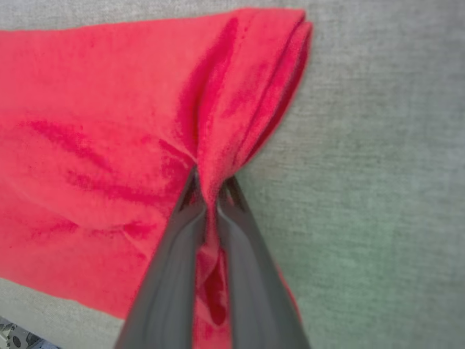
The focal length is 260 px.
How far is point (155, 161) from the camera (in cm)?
10.9
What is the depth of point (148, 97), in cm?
10.2
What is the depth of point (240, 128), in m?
0.090
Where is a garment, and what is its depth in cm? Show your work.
Location: (47, 128)
Edges: (83, 27), (107, 312)
Apparent size = sqrt((107 - 83)^2 + (312 - 27)^2) = 286 px
True size ≈ 14.5 cm
Distance from the camera = focal length * true size / apparent size = 260 * 14.5 / 286 = 13.2 cm
